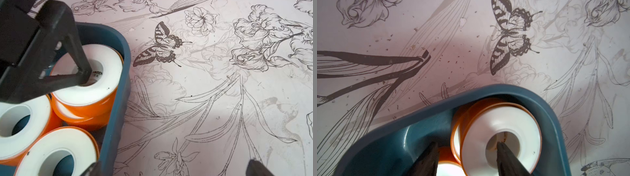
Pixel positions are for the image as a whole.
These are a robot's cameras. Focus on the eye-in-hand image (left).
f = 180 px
Prompt: what sideways move puts the gripper in line with the storage box at pixel (116,112)? Measure in inches.
Response: left: 1.9

Prompt: Need to align with the tilted roll at pixel (99,67): what's my horizontal and vertical correction? Measure in inches.
Response: left: 3.2; up: 0.2

Prompt: Along the approach axis, how far is the storage box at pixel (116,112) ahead of the jaws? Measure in inches.
Response: 2.2

Prompt: How far is the tilted roll at pixel (99,67) from where the picture was taken? Measure in inches.
Response: 7.5

